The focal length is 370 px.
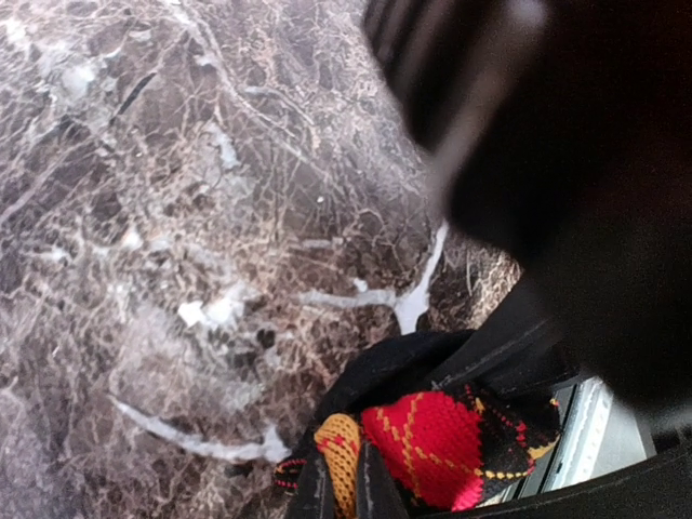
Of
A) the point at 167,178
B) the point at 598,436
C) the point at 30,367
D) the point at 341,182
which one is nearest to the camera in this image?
the point at 30,367

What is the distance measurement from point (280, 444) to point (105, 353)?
0.056 metres

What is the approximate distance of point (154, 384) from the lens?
0.085 metres

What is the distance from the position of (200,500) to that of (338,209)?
3.90 inches

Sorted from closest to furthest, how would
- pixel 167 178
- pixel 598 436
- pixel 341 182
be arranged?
pixel 167 178 → pixel 341 182 → pixel 598 436

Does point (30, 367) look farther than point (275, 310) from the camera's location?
No

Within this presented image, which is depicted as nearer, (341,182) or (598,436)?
(341,182)

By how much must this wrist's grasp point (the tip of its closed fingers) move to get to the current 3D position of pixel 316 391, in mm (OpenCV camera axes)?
(-9, -14, 16)

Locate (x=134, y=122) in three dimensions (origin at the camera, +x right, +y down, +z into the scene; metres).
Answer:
(-0.056, -0.039, 0.088)

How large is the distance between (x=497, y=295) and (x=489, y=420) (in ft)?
0.291

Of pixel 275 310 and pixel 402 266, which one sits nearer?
pixel 275 310

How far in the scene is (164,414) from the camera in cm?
8.5

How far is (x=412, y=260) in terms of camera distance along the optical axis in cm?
13.4

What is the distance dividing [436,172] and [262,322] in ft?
0.305

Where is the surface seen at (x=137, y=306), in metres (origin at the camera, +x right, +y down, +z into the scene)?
(-0.051, 0.012, 0.085)

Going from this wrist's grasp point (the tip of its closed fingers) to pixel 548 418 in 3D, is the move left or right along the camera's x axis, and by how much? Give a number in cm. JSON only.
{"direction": "right", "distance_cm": 5.9}

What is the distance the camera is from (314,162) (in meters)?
0.117

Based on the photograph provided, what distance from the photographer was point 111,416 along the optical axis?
7.7 cm

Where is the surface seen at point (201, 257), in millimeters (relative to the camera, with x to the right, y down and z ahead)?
(-36, -1, 95)

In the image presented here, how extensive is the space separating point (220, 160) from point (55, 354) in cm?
7.0

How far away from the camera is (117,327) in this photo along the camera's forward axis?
0.268 ft

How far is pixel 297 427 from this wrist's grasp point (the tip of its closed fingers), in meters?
0.018

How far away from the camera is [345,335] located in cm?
11.6

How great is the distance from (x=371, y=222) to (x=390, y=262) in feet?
0.051

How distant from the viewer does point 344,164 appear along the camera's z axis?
4.84 inches

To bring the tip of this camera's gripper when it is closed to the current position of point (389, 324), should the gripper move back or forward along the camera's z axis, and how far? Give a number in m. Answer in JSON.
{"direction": "forward", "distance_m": 0.033}

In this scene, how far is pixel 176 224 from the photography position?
9.3 centimetres
